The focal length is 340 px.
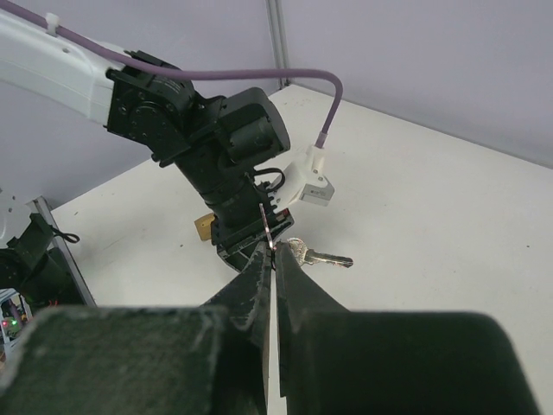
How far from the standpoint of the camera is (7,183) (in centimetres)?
70.2

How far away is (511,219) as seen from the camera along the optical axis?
508 mm

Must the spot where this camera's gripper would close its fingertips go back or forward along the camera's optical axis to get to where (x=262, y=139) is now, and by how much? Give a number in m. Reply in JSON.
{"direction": "forward", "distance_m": 0.170}

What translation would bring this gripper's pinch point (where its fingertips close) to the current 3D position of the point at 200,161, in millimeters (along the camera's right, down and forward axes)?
(-77, -67, 189)

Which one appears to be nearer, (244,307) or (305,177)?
(244,307)

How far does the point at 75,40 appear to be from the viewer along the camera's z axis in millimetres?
280

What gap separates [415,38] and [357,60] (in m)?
0.160

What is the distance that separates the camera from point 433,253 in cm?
48.6

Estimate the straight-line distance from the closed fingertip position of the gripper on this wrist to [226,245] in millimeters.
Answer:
253

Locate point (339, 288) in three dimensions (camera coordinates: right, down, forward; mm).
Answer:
(85, 109, 467)

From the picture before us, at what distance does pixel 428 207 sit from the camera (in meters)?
0.552

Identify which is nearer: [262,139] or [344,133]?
[262,139]

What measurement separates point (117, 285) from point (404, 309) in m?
0.429

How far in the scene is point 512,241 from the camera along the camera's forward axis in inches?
18.88

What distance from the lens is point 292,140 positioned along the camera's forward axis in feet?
2.503

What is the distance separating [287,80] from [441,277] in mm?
782

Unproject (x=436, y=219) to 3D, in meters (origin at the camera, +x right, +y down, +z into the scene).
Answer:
(0.252, 0.014, 0.531)

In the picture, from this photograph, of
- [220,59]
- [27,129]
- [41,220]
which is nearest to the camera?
[41,220]

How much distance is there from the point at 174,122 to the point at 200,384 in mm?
304

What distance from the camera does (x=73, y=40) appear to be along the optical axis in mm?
280

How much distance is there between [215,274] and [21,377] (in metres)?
0.499

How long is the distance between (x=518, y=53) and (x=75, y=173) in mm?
917

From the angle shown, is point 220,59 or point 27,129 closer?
point 27,129

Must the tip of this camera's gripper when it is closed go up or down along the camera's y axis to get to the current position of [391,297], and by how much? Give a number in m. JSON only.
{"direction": "down", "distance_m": 0.099}

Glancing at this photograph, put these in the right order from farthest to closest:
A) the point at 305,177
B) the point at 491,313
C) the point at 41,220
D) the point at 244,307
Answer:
the point at 41,220
the point at 491,313
the point at 305,177
the point at 244,307

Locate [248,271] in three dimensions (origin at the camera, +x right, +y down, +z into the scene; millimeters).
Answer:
(-9, 19, 108)

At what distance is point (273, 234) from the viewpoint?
40.5cm
